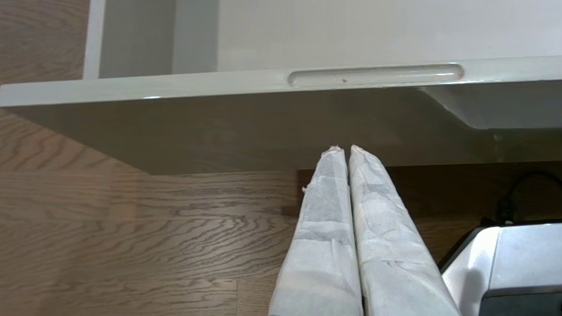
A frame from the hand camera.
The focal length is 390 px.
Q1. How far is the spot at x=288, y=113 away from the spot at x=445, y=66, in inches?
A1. roughly 4.8 in

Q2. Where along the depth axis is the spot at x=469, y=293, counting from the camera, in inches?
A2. roughly 21.2 in

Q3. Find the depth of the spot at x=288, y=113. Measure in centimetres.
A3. roughly 31.1 cm

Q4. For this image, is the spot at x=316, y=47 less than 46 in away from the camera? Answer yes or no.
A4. yes

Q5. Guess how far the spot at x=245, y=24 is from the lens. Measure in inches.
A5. roughly 21.1 in

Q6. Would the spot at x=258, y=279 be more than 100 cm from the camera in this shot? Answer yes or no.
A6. no

